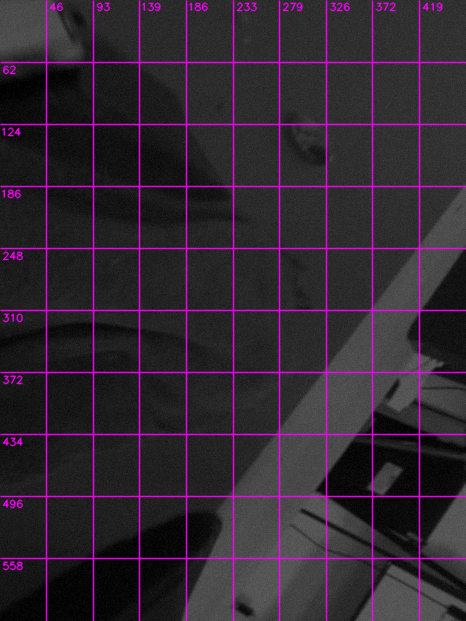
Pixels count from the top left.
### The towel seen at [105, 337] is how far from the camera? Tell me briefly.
Around 5.9 inches.

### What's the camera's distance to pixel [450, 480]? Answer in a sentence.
It's roughly 86.7 inches from the lens.

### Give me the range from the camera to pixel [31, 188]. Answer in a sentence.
I'd estimate 4.7 inches.

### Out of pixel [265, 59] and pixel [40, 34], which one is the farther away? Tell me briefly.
Pixel [265, 59], by depth.

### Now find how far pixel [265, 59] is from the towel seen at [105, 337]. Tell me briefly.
Estimated: 5.2 inches.

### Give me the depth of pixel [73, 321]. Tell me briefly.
Close to 5.6 inches.

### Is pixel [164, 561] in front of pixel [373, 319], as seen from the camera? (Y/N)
Y

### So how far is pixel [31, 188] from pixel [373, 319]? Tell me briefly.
Around 13.3 inches, point to point.

